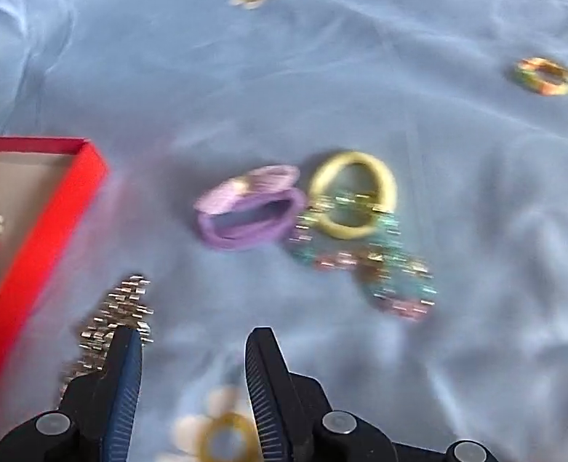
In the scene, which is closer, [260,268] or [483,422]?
[483,422]

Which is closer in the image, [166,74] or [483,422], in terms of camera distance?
[483,422]

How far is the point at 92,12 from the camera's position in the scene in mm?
378

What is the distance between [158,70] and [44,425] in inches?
10.56

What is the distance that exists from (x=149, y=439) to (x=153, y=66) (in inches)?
9.62

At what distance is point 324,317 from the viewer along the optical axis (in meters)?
0.17

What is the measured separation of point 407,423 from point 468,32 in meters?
0.22

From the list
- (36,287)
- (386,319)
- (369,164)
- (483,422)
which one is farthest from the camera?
(36,287)

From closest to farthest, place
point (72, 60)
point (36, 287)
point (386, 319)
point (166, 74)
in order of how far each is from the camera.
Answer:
point (386, 319), point (36, 287), point (166, 74), point (72, 60)

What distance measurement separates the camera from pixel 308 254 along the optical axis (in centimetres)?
19.1

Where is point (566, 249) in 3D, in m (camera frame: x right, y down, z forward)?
(0.114, 0.008, 0.153)

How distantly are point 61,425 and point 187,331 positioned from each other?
0.12 meters

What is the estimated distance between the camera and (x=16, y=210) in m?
0.26

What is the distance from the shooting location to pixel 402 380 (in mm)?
152

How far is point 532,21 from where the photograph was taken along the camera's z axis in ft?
0.77

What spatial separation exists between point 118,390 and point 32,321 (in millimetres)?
163

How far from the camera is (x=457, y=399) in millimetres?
142

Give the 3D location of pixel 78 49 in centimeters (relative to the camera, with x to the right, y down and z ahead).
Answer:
(-18.1, -16.9, 35.3)

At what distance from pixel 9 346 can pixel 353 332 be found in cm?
17.6

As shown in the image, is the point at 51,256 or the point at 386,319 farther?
the point at 51,256

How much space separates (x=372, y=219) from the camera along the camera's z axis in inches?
7.38

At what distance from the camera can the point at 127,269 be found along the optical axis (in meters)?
0.22

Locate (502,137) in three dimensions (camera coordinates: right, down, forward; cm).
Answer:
(10.0, -4.0, 18.0)
